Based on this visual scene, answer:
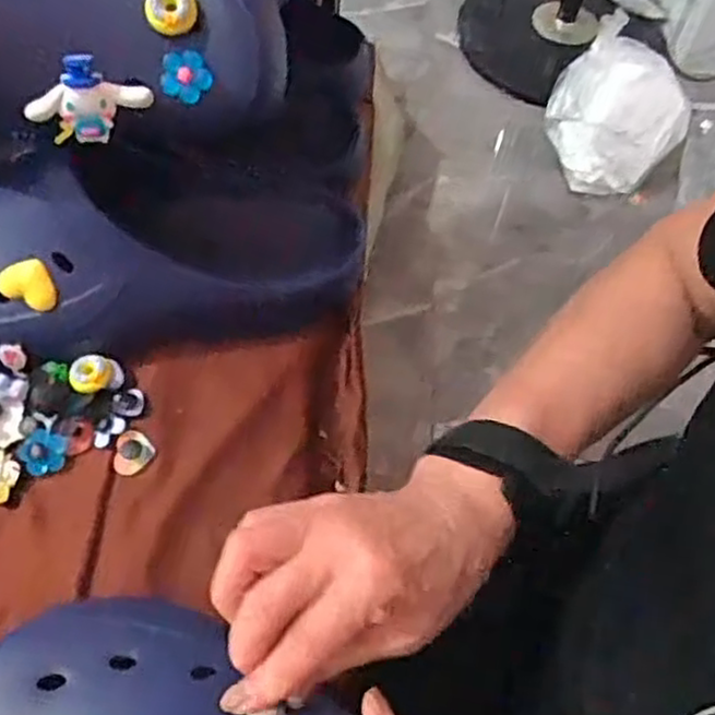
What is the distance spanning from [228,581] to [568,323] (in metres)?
0.224

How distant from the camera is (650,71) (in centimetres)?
131.5

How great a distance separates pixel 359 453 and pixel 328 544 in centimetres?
15.4

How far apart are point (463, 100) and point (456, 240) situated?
26.5cm

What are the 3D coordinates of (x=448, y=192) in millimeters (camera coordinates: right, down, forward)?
(164, -297, 1399)

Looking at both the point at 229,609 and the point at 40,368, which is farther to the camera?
the point at 40,368

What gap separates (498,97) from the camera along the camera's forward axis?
1.435m

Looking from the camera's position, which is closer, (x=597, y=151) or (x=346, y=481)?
(x=346, y=481)

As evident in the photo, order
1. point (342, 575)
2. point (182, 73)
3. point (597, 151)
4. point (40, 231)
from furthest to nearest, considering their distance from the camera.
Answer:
point (597, 151)
point (40, 231)
point (182, 73)
point (342, 575)

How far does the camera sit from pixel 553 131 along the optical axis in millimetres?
1360

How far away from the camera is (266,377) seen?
1.642 ft

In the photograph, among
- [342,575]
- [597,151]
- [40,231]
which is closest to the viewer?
[342,575]

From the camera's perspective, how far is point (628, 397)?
1.310ft

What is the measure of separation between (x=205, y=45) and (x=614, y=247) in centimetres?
108.8

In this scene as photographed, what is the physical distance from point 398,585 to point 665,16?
160.6 cm

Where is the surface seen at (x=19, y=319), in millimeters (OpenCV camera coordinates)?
(-192, -22, 444)

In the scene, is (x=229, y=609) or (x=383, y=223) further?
(x=383, y=223)

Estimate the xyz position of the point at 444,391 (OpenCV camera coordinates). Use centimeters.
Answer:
(14.8, 5.7, 130.1)

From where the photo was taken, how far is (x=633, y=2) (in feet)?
5.175

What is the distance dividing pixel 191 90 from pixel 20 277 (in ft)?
0.482

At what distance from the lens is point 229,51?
40.3 cm

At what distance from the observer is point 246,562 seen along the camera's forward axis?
1.079ft

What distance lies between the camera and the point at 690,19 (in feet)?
5.115
